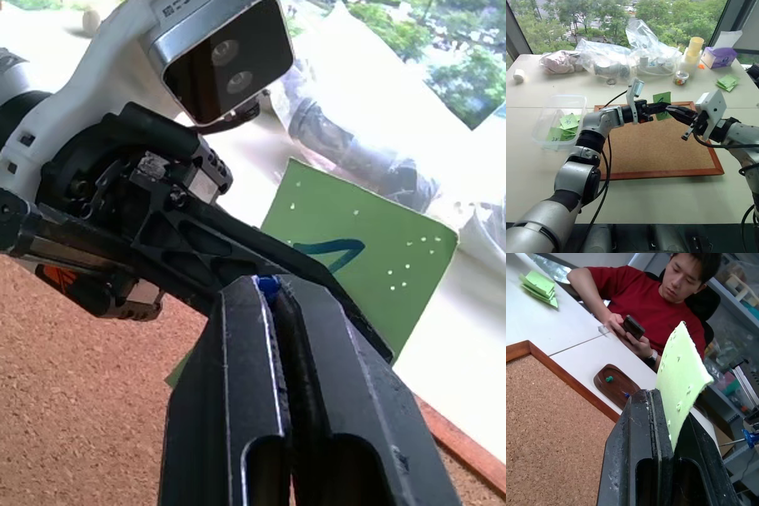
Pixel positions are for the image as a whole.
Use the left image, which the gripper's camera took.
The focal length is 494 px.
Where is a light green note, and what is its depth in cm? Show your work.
Pixel: (359, 255)
Endpoints: (269, 210), (430, 298)
Size in the image = sqrt((430 - 269)**2 + (298 - 210)**2) = 183 px
Physical size ~ 5.4 cm
Distance from the camera = focal length * physical size / size in the image = 494 * 5.4 / 183 = 14.6 cm
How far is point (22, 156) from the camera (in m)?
0.143
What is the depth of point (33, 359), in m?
0.250
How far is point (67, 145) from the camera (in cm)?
14.7
